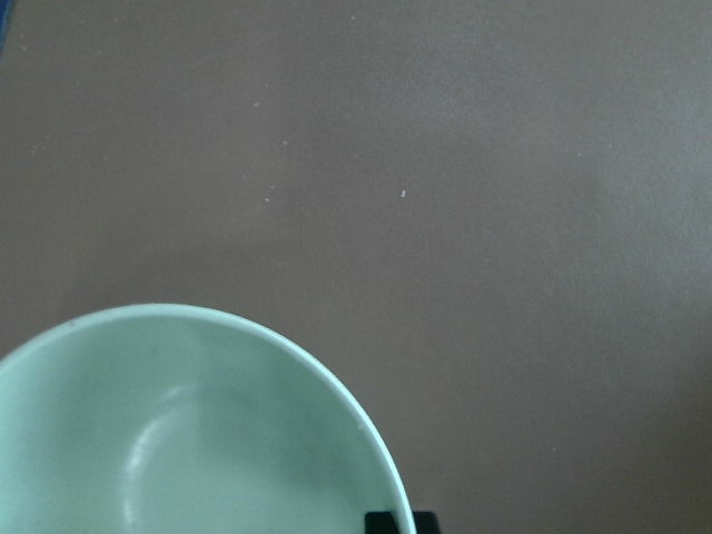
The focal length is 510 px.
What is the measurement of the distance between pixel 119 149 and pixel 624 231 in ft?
0.639

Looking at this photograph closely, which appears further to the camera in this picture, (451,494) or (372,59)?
(372,59)

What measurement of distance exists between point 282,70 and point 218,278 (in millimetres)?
85

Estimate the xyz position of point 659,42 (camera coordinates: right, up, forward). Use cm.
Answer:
(11.6, 8.6, 19.7)

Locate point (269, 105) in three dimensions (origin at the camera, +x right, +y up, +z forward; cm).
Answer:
(-3.4, 6.3, 20.1)

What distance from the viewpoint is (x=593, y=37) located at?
19.8 cm

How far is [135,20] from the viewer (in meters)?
0.208

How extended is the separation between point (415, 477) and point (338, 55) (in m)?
0.162

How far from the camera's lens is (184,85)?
0.204m

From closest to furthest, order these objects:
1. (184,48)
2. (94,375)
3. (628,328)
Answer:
1. (94,375)
2. (628,328)
3. (184,48)

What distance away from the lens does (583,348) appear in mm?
185

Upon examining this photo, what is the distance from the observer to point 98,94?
0.205 metres

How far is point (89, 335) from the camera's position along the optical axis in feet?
0.507

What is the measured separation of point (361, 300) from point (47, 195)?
0.425 feet

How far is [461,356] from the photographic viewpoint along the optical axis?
186 millimetres

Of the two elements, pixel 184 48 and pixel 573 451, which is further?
pixel 184 48

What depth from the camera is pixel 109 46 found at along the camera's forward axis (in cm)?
20.7

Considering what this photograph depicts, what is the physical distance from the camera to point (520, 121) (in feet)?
0.642

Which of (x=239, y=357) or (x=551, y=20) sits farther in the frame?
(x=551, y=20)

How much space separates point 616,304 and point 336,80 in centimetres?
13.4

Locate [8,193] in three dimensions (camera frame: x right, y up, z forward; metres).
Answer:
(-0.137, 0.028, 0.202)

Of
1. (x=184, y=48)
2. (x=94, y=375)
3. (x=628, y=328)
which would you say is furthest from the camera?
(x=184, y=48)

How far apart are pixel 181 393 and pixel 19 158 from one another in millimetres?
117
